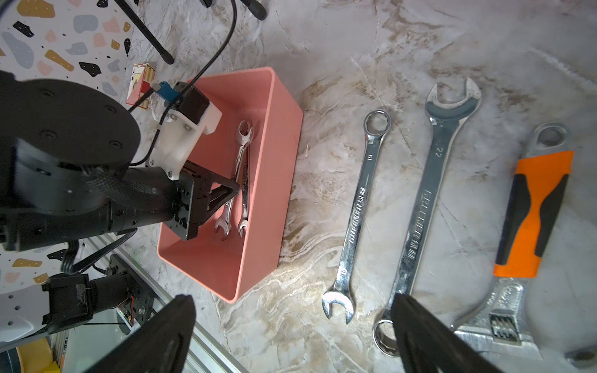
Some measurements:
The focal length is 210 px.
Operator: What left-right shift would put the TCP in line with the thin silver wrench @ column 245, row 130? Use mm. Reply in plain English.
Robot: 79 mm to the left, roughly.
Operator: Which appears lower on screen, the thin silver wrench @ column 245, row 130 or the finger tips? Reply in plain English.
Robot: In the photo, the finger tips appear lower than the thin silver wrench @ column 245, row 130.
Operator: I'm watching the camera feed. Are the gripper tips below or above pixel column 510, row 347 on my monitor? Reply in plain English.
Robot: In the picture, the gripper tips are above pixel column 510, row 347.
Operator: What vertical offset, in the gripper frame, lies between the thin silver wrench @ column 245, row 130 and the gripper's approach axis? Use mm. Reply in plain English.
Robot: The thin silver wrench @ column 245, row 130 is 14 mm up.
